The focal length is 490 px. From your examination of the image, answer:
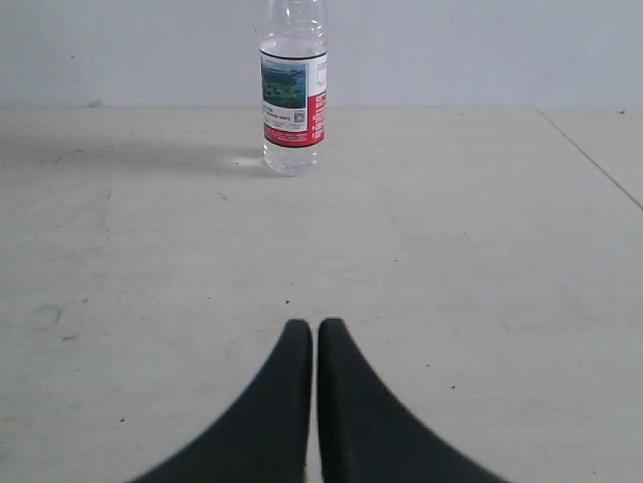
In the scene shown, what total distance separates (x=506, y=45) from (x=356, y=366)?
631mm

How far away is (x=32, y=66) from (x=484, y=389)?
2.020ft

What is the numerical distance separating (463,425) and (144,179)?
0.38 metres

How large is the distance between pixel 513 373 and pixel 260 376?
27.8 cm

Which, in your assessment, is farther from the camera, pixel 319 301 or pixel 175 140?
pixel 175 140

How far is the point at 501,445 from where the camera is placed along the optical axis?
282 mm

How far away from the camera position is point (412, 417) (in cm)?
7.5

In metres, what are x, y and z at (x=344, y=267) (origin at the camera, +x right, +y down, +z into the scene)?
(0.020, 0.037, 0.403)

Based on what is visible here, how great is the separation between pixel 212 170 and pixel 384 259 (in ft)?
0.72

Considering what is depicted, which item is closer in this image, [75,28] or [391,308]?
[391,308]

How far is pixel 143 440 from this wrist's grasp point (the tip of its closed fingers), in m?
0.21

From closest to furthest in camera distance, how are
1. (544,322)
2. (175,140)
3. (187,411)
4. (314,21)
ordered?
(187,411) → (544,322) → (314,21) → (175,140)

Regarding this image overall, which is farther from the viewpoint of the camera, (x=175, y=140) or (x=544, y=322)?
(x=175, y=140)

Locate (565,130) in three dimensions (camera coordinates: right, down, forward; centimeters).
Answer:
(30.7, -11.4, 62.5)

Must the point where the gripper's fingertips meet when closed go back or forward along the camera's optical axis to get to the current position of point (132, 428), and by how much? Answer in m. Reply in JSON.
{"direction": "forward", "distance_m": 0.165}

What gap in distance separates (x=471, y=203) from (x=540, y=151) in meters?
0.16

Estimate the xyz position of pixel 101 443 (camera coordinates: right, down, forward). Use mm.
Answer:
(-121, 123, 278)

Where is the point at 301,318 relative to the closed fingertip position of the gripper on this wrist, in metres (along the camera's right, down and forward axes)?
(-0.013, 0.038, 0.236)

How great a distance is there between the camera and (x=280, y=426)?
7.3 cm

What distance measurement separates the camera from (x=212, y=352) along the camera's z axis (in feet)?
1.08

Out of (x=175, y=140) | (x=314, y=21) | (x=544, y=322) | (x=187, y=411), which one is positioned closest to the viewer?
(x=187, y=411)

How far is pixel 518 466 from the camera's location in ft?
0.89

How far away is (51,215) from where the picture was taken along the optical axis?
452 mm

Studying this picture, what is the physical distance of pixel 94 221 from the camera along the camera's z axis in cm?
44.5

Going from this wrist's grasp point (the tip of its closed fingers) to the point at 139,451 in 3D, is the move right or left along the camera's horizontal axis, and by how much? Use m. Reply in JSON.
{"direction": "left", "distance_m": 0.099}

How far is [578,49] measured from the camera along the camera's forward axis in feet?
2.08

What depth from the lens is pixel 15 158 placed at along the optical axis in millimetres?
533
